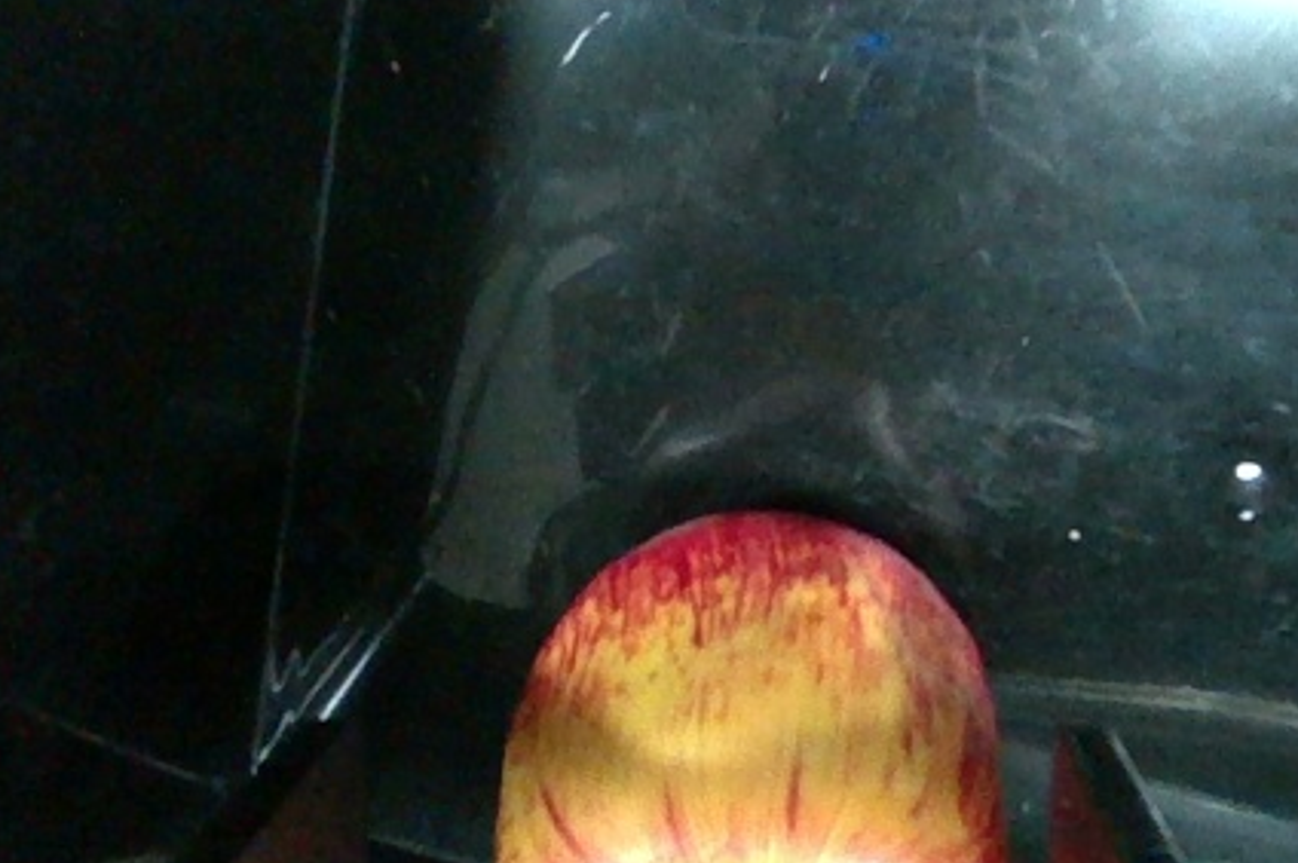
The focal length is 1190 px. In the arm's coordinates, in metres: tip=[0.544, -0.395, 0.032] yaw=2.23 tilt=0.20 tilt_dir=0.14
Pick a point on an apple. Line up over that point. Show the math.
Apple: pixel (748, 794)
Going straight down, the gripper lands at: (706, 792)
Offset right in the image ≈ 0.010 m
Offset up in the image ≈ 0.019 m
Image right, in the arm's axes = (cos(yaw), sin(yaw)) = (cos(2.23), sin(2.23)) = (-0.612, 0.790)
Image up, in the arm's axes = (-sin(yaw), cos(yaw)) = (-0.790, -0.612)
Move = offset right × image right + offset up × image up = 0.010 × (-0.612, 0.790) + 0.019 × (-0.790, -0.612) = (-0.021, -0.004) m
Goal = tip + move = (0.544, -0.395) + (-0.021, -0.004) = (0.523, -0.399) m
Length of the move = √((-0.021)² + (-0.004)²) = 0.021 m
Lined up already (within 0.02 m)? 0.021 ≥ 0.02, so no
